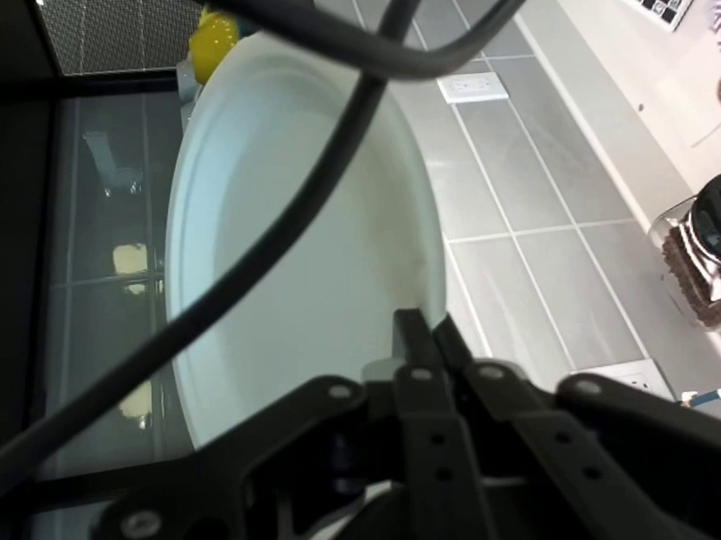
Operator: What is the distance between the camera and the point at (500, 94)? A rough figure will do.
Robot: 107 centimeters.
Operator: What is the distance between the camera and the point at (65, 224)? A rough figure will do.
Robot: 81 centimeters.
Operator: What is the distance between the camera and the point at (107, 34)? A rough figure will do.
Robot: 108 centimeters.
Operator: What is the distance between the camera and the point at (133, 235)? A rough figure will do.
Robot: 81 centimeters.
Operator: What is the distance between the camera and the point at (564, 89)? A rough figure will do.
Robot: 108 centimeters.
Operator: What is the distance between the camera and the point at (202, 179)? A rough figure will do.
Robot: 25 centimeters.
